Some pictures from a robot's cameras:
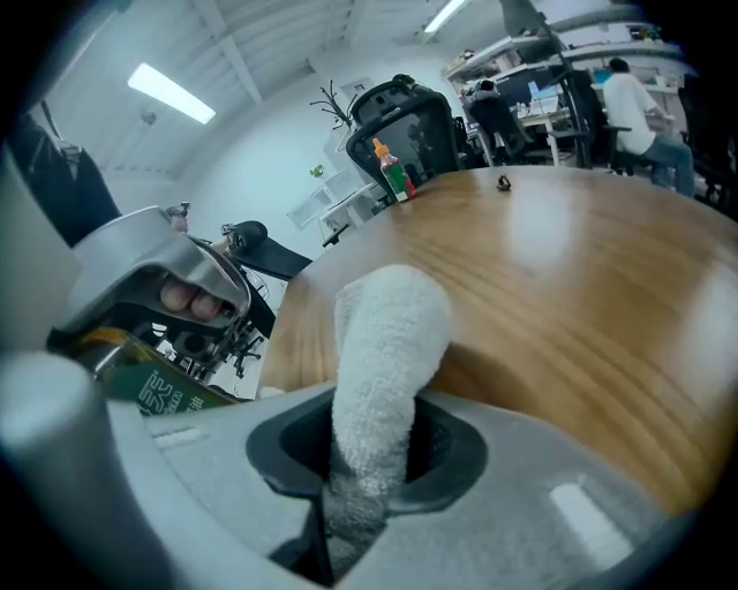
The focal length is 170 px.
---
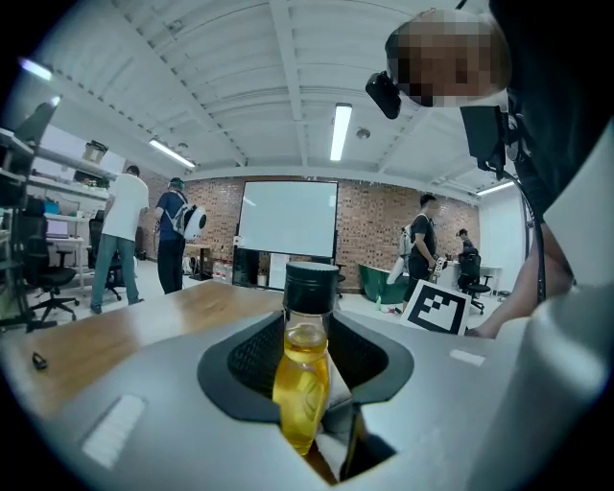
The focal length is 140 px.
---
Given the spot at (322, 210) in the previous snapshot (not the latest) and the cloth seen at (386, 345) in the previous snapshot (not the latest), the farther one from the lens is the spot at (322, 210) in the previous snapshot (not the latest).
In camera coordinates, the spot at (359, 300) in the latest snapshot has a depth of 8 ft.
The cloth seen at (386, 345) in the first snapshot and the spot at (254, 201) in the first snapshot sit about 10 ft from each other.
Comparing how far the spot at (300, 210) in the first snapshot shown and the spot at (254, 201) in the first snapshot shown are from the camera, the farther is the spot at (254, 201) in the first snapshot shown.
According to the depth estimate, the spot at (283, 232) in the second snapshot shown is 6 ft from the camera.
